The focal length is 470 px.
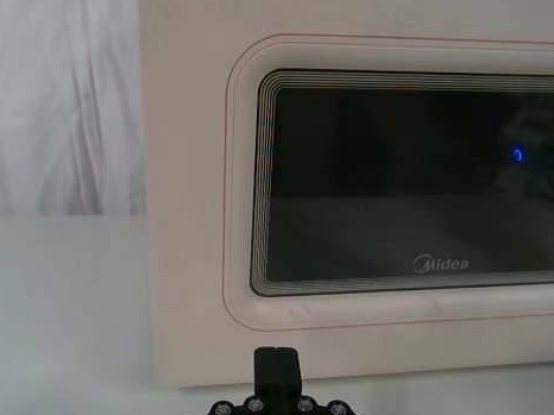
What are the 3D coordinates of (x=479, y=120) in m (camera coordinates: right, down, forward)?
(0.105, -0.045, 0.249)

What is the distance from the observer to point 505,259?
29.2cm

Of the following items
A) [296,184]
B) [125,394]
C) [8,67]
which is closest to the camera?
[296,184]

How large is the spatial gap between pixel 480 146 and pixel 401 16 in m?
0.09

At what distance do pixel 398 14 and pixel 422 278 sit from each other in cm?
15.2

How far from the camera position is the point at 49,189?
584 mm

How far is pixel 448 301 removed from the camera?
291 mm

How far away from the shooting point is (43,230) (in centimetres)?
49.1

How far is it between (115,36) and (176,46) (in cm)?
38.3

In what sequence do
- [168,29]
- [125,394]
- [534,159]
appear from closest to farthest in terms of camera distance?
1. [168,29]
2. [534,159]
3. [125,394]

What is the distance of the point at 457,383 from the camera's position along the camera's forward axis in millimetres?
314

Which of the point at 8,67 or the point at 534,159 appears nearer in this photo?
the point at 534,159

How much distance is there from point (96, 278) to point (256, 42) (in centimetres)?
29.2

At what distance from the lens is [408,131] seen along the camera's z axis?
24.4cm

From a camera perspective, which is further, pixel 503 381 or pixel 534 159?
pixel 503 381

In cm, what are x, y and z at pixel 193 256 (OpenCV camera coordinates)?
(-4.4, 2.5, 24.3)

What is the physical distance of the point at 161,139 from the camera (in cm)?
21.4

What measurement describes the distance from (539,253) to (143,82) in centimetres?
25.0

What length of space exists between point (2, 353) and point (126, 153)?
313mm

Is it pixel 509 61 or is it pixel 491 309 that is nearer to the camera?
pixel 509 61

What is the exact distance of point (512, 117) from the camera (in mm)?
252

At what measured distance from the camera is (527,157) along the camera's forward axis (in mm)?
265

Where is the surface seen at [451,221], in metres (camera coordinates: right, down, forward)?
(0.098, 0.008, 0.274)
